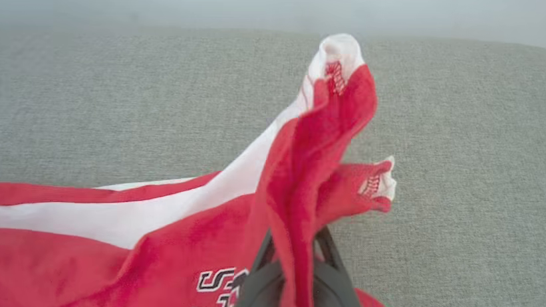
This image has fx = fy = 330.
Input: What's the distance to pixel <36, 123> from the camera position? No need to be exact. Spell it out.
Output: twenty-four centimetres
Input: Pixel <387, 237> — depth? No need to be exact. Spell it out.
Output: eighteen centimetres
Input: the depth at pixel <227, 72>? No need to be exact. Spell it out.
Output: twenty-seven centimetres
